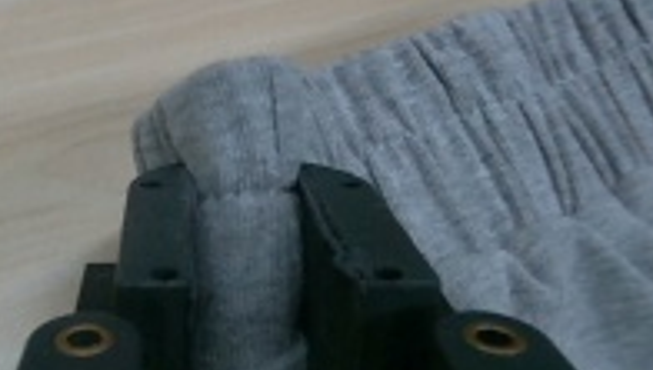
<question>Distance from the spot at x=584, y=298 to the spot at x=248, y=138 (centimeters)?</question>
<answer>About 10.1 cm.</answer>
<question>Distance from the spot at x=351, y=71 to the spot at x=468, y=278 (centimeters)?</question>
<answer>About 5.4 cm.</answer>
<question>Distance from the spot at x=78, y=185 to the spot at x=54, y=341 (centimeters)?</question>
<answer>About 9.4 cm.</answer>
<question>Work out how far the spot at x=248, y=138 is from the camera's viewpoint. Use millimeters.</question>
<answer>About 121 mm.</answer>
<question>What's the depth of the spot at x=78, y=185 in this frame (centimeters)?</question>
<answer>About 15.6 cm.</answer>
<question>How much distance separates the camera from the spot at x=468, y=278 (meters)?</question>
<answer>About 0.168 m.</answer>
